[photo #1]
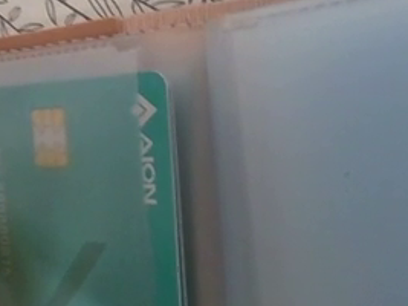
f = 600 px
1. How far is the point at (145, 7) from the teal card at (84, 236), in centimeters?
4.4 centimeters
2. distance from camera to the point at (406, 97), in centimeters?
9.4 centimeters
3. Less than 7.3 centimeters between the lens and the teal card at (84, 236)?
no
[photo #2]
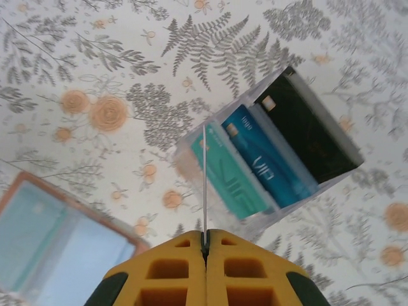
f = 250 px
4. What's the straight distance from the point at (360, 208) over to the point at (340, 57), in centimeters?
16.5 centimeters
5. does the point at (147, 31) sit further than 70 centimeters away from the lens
no
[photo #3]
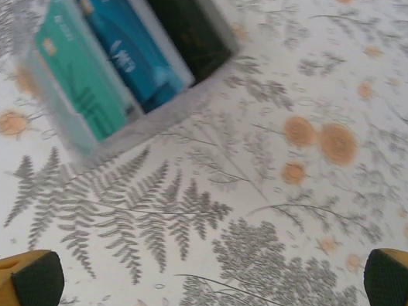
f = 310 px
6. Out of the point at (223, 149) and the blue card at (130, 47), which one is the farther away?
the point at (223, 149)
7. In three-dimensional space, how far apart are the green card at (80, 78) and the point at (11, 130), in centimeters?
6.7 centimeters
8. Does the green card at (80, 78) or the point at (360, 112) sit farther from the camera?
the point at (360, 112)
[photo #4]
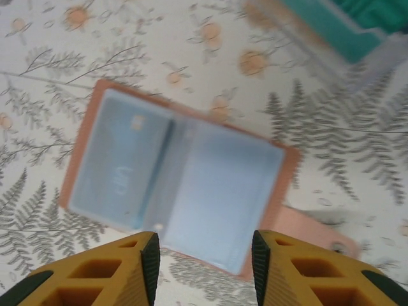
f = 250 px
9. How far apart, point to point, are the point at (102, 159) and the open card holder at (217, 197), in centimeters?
9.0 centimeters
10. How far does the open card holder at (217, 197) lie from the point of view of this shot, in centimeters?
18.3 centimeters
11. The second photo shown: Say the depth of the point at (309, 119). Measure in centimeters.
19.4 centimeters
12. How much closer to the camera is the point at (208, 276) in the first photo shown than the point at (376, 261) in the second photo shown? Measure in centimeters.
13.1 centimeters
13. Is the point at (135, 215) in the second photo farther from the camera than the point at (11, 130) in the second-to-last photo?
yes
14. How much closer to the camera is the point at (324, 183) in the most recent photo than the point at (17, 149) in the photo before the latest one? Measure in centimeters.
3.7 centimeters
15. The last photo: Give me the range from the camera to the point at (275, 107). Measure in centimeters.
18.1 centimeters
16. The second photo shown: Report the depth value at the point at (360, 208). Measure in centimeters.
25.0 centimeters
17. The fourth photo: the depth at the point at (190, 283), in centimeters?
19.2 centimeters
